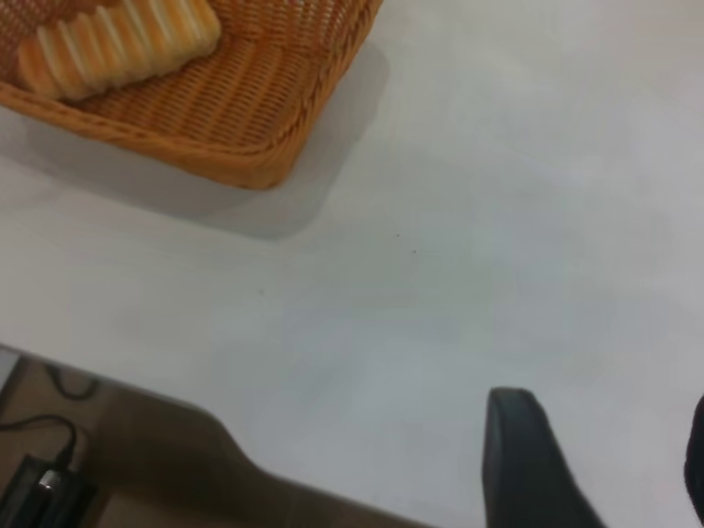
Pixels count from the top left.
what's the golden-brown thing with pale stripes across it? it looks like a piece of bread or a pastry.
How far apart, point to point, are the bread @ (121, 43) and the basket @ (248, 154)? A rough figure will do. 153 millimetres
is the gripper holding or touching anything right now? no, the gripper looks empty and isn't touching anything in view.
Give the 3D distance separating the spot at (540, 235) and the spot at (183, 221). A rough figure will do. 252 millimetres
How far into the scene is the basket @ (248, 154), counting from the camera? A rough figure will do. 387 millimetres
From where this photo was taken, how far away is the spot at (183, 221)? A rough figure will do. 476 millimetres
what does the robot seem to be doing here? probably moving bread into or out of a basket
